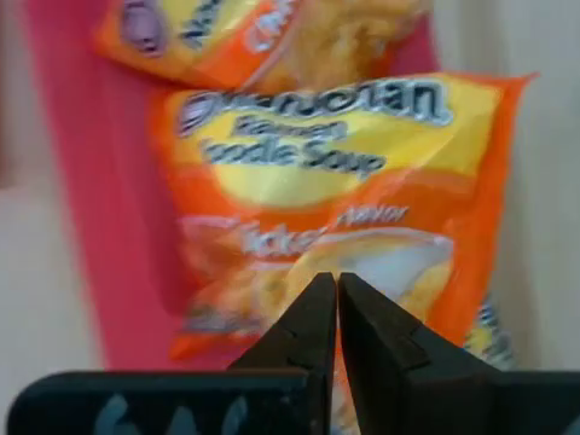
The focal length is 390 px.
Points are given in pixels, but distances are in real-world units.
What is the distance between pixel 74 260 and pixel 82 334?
0.105 ft

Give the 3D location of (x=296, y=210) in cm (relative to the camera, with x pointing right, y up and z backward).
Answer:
(0.2, 0.2, -12.0)

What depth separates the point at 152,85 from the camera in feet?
0.553

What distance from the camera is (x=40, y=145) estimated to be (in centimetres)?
16.5

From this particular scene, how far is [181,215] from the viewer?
0.463ft

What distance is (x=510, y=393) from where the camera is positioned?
0.034m

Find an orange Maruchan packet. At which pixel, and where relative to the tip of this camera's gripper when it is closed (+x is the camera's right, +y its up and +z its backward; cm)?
(335, 180), offset (0.0, 3.1, -1.1)

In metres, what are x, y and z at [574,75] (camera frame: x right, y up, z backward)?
(0.174, 0.087, -0.232)

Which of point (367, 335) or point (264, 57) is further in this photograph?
point (264, 57)

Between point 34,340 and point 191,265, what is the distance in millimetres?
81

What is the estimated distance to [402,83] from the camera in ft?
0.408

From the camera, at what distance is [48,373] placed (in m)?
0.167

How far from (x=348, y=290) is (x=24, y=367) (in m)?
0.152

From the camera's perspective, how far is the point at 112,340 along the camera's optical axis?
0.173 metres

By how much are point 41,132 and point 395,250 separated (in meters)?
0.151

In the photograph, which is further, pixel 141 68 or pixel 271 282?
pixel 141 68

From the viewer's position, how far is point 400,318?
0.247ft

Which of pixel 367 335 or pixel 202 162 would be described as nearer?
pixel 367 335
